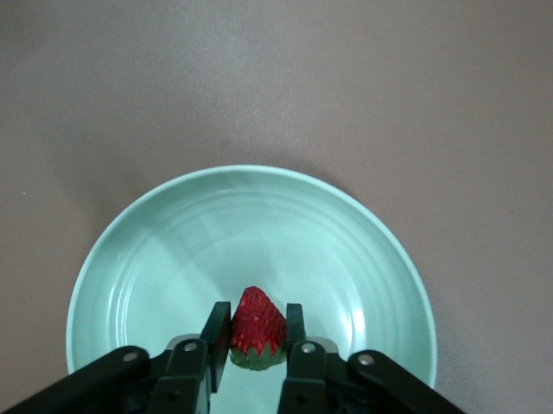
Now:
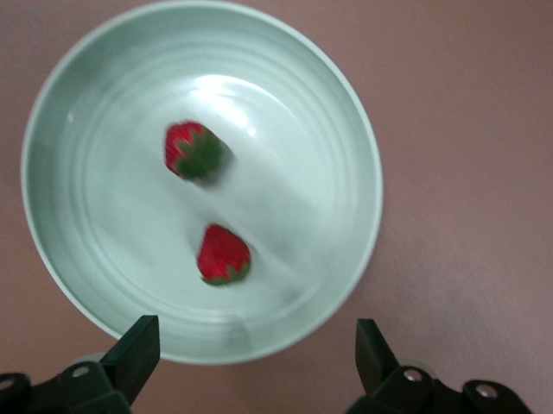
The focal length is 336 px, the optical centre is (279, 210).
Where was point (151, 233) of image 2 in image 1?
hidden
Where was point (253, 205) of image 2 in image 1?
hidden
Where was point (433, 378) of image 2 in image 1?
on the gripper
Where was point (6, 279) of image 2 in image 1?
[20, 366]
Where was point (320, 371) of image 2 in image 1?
out of view
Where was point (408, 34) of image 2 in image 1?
[484, 236]
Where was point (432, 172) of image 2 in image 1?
[478, 372]
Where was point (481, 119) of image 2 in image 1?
[539, 334]
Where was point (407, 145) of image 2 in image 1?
[459, 340]
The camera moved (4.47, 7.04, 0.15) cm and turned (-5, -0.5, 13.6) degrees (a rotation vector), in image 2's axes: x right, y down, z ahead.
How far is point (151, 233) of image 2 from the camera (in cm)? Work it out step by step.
Match in image 1: hidden, so can't triangulate
Depth ≈ 20.4 cm
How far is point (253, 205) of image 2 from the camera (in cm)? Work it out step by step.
Match in image 1: hidden, so can't triangulate
Depth ≈ 20.0 cm
